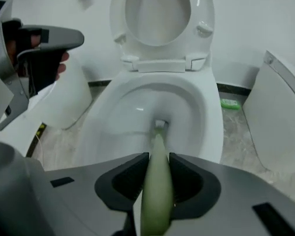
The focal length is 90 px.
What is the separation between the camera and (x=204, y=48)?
0.628 feet

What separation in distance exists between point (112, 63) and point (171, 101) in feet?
2.465

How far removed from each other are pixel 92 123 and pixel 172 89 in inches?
11.66

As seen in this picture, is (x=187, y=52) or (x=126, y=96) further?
(x=126, y=96)

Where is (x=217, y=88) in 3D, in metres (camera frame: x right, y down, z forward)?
(0.201, -0.085, 0.200)

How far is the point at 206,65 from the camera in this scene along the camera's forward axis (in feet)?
0.834

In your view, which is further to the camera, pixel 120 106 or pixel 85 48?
pixel 85 48

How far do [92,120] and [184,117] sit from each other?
0.308 m

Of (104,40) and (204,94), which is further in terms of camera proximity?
(104,40)

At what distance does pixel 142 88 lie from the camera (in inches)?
13.44

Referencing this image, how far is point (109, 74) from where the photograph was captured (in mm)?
887

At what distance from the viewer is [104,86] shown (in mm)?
1049

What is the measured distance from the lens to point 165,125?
43.5cm

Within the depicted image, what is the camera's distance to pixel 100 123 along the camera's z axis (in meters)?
0.248

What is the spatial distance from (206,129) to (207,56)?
0.879 ft

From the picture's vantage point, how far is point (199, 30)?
0.159 meters

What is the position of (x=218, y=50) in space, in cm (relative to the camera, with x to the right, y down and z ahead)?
(49.6, -47.9, 40.1)
